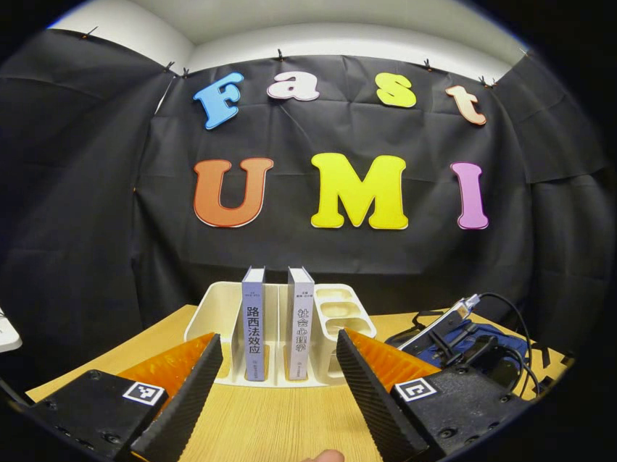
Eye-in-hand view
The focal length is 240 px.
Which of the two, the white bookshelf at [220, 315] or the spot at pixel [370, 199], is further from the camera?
the spot at pixel [370, 199]

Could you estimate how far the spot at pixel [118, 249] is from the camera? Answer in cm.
60.9 cm

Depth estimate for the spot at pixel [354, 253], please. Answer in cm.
73.3 cm

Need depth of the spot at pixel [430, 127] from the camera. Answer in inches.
29.7 in

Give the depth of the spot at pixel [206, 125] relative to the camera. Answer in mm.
786 mm

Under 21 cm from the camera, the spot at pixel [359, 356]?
yes

